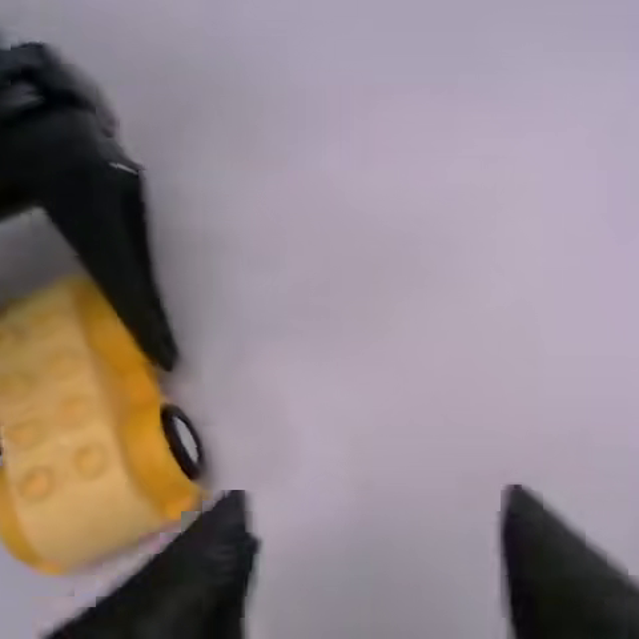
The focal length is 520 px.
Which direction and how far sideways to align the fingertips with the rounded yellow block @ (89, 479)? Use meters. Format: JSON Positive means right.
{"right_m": -0.08}
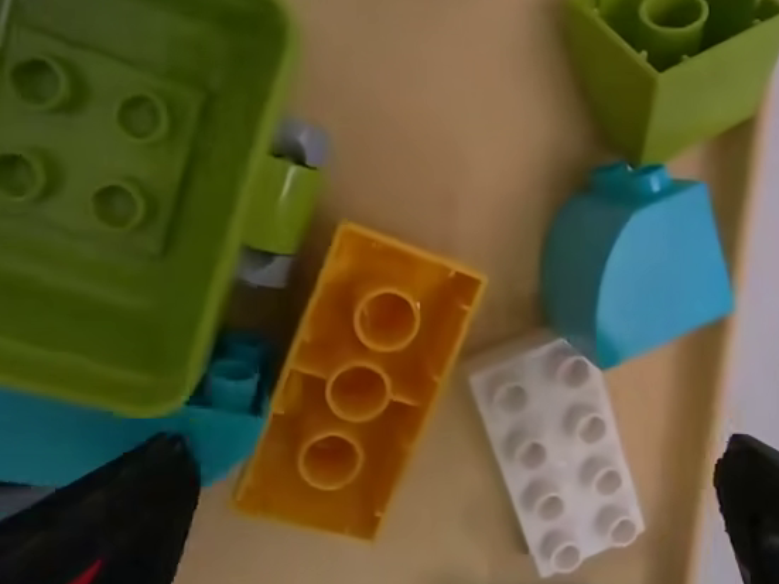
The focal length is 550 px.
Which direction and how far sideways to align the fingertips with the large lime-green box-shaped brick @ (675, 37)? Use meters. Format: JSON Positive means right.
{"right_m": 0.04}
